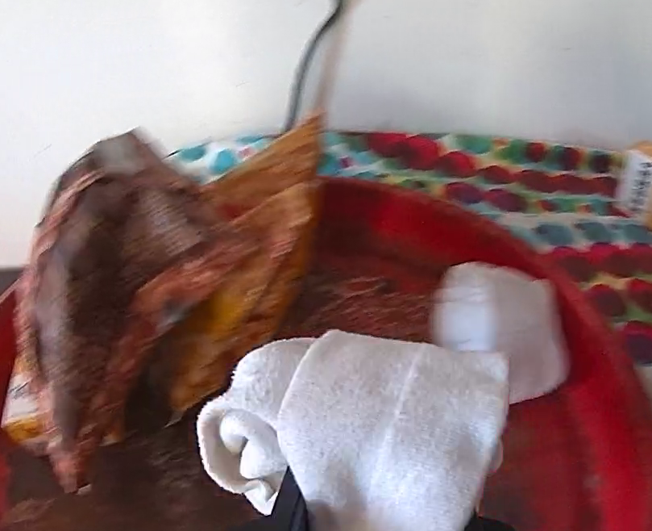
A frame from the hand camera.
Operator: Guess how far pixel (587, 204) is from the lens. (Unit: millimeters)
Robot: 317 millimeters or so.
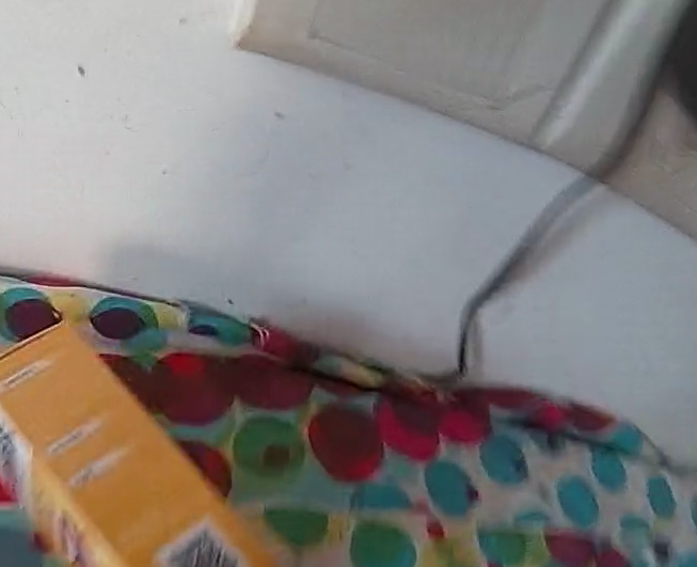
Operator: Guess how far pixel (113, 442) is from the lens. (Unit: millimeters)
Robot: 141 millimeters or so.
